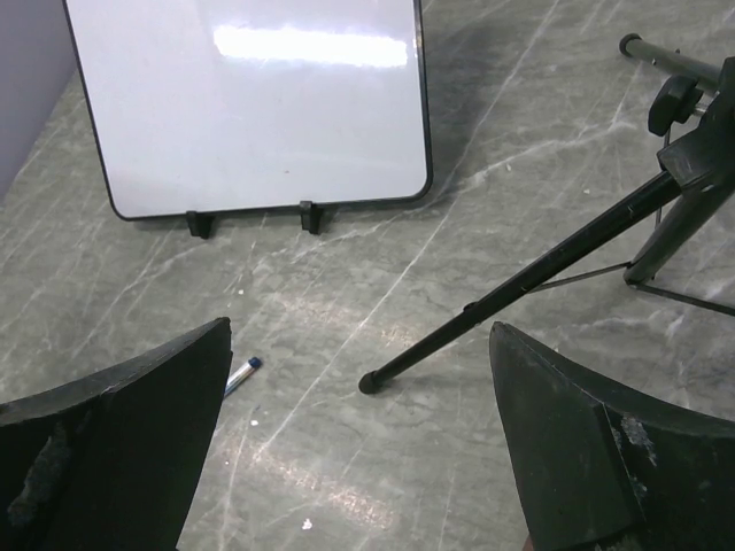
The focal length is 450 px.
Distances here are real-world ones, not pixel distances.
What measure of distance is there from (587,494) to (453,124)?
453mm

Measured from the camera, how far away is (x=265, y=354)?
1.534 feet

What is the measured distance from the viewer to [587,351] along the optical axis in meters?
0.371

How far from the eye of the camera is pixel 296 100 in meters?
0.448

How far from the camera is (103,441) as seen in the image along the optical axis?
79mm

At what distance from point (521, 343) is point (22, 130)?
0.937m

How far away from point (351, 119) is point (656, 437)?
0.414 meters

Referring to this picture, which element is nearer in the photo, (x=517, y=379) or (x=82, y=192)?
(x=517, y=379)

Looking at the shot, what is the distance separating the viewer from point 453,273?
430mm

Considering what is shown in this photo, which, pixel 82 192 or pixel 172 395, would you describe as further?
pixel 82 192

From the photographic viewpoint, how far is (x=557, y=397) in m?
0.094

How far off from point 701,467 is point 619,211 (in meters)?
0.186

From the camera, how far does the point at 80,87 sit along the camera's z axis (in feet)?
2.451

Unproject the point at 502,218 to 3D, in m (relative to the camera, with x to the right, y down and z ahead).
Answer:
(0.121, -0.052, 0.432)

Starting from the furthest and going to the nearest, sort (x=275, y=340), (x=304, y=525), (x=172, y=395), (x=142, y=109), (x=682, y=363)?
(x=142, y=109), (x=275, y=340), (x=304, y=525), (x=682, y=363), (x=172, y=395)

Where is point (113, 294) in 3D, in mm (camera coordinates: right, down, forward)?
(-333, 27, 567)

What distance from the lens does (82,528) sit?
0.249ft
